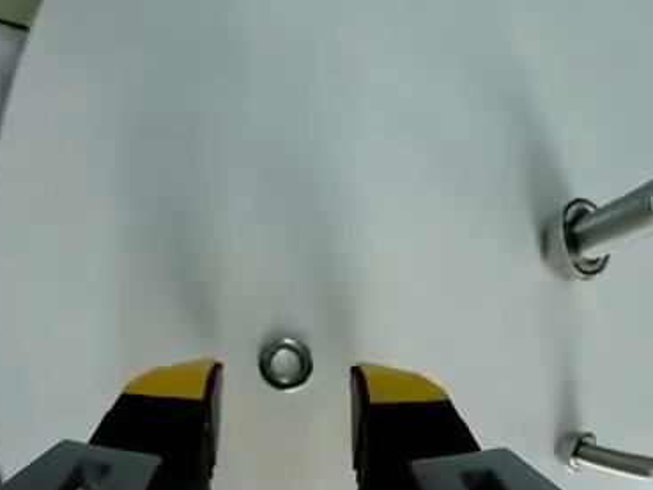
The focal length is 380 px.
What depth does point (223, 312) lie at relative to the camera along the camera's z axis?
130mm

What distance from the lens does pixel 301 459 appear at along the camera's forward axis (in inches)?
4.76

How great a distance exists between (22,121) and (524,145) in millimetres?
252

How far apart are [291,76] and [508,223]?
0.380ft

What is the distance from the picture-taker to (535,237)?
150 mm

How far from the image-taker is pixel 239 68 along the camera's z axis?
15.4cm

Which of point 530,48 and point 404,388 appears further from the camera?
point 530,48

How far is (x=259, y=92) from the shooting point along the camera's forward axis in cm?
15.2

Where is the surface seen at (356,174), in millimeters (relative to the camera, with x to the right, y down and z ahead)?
(12, -28, 147)

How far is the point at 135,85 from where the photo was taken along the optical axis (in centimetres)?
14.6

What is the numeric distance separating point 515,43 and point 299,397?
0.705 feet

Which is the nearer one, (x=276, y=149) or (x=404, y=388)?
(x=404, y=388)

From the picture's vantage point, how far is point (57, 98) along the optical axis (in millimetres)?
141

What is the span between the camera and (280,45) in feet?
0.521

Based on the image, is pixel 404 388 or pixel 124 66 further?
pixel 124 66

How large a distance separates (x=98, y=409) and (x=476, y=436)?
14.7cm

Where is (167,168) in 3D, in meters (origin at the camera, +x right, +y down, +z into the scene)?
(-0.064, -0.030, 0.139)

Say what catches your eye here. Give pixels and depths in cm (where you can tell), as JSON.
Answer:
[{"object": "small bolt", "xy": [614, 460]}, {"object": "washer", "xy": [285, 363], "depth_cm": 12.8}]
